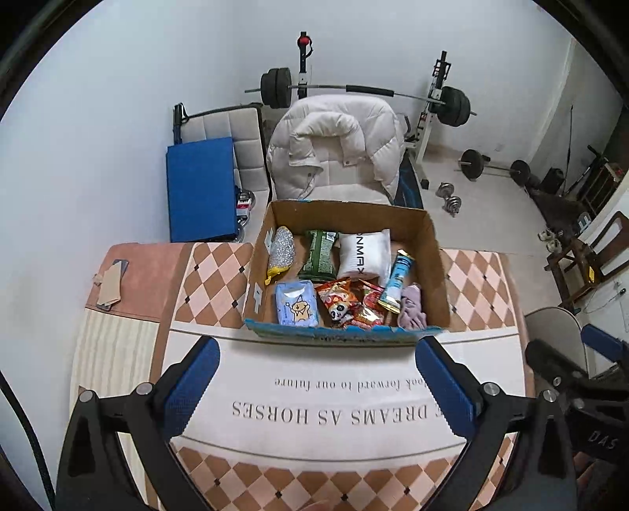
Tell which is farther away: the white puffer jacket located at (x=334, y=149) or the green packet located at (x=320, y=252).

the white puffer jacket

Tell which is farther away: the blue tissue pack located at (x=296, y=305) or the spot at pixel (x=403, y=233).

the spot at pixel (x=403, y=233)

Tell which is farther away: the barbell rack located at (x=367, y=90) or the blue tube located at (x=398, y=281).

the barbell rack

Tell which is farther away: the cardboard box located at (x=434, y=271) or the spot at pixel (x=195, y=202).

the spot at pixel (x=195, y=202)

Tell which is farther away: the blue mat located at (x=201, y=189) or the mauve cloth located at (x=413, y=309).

the blue mat

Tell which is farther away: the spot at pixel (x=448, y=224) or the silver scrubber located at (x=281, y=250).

the spot at pixel (x=448, y=224)

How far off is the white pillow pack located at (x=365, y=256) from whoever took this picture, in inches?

18.2 inches

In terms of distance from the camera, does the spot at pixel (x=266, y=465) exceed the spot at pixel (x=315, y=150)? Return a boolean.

false

